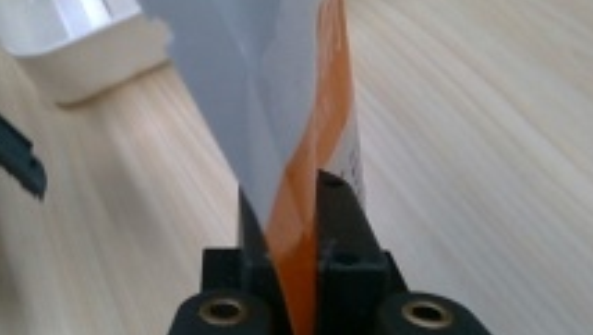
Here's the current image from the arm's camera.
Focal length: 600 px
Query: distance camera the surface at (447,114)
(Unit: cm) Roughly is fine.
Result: 32 centimetres
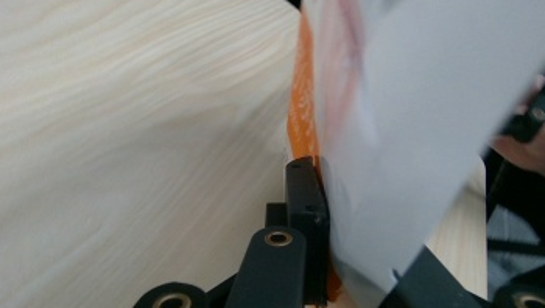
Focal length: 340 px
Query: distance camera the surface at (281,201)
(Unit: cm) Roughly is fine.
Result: 21 centimetres
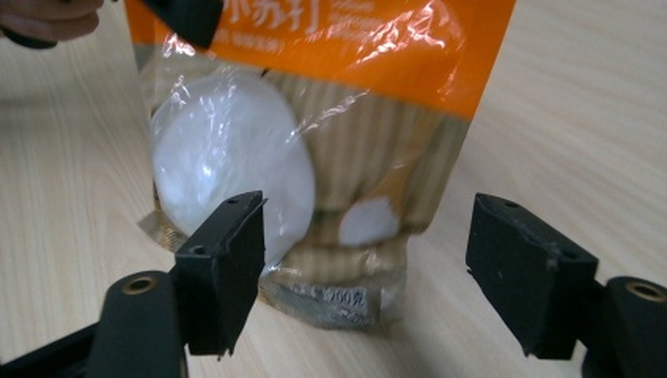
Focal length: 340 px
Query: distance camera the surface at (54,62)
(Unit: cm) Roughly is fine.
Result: 31 centimetres
